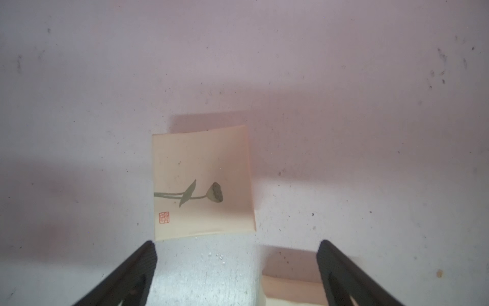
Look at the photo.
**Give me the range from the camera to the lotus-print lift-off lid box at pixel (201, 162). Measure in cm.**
About 15.5 cm.

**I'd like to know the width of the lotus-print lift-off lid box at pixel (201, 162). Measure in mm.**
Around 86 mm across.

